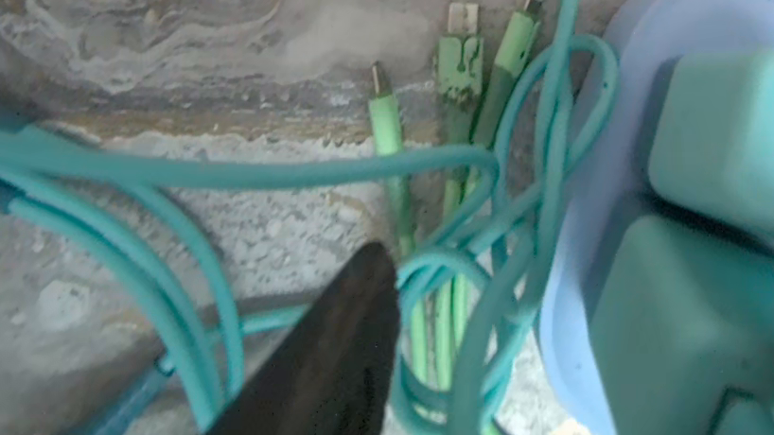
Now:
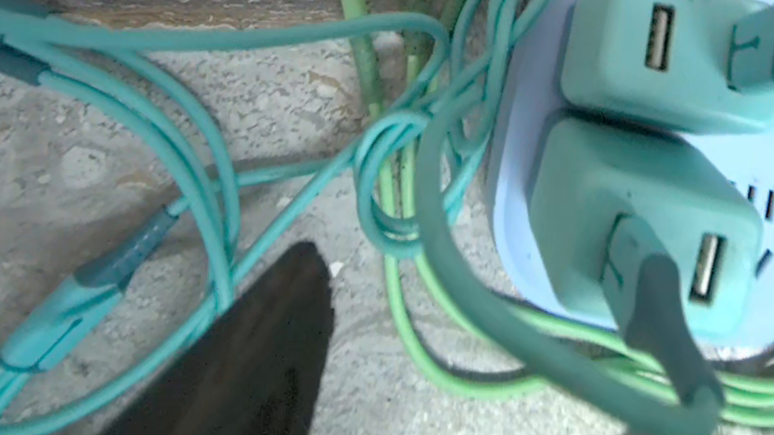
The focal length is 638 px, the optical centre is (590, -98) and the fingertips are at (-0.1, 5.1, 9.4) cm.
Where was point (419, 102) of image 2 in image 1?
[458, 237]
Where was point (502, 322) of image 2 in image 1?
out of view
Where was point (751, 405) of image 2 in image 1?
out of view
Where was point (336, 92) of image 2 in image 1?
[361, 216]
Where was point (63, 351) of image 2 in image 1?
out of view
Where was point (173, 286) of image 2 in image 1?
out of view
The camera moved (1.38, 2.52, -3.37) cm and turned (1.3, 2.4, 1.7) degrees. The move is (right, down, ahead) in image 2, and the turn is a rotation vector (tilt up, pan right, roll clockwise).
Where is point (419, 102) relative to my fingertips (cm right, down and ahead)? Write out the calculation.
Match in image 1: (458, 237)
Lens distortion: small
With the camera's turn undone = (458, 237) rotated by (-1.3, -2.4, -1.7) degrees = (439, 263)
Parallax in y = 263 − 102 = 161 px
Pixels from centre = 263 − (-98) = 361 px
Depth = (focal length × move down − pixels from centre × move ahead) ÷ parallax = (638 × 2.52 − 361 × (-3.37)) ÷ 161 = (1607.76 − (-1216.57)) ÷ 161 = 2824.33 ÷ 161 = 17.5 cm
Right of the camera ≈ -4.7 cm
Down from the camera ≈ 5.2 cm
From the fingertips = (right, down, depth) − fingertips = (-4.7, 5.2, 17.5) − (-0.1, 5.1, 9.4) = (-4.6, 0.1, 8.1) cm
Is that point where the fingertips would close? no
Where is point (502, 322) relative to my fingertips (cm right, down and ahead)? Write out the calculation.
Match in image 1: out of view, so can't triangulate
Depth by eye ≈ 9.9 cm
Right of the camera ≈ -1.4 cm
Down from the camera ≈ 6.1 cm
From the fingertips = (right, down, depth) − fingertips = (-1.4, 6.1, 9.9) − (-0.1, 5.1, 9.4) = (-1.3, 1.0, 0.5) cm
Is that point where the fingertips would close? maybe
